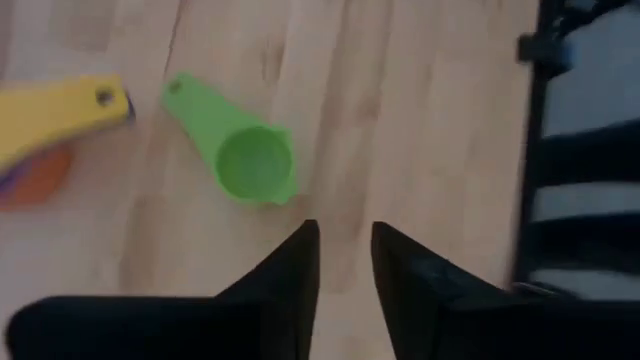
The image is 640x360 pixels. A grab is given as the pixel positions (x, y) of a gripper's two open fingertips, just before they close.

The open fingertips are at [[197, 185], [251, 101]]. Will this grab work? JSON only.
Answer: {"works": true}

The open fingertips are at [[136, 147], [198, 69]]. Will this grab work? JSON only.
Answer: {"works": false, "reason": "slips"}

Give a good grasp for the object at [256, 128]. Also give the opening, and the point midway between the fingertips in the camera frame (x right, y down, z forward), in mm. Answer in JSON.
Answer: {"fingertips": [[200, 182], [253, 106]], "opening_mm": 75, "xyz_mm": [-77, -32, 262]}

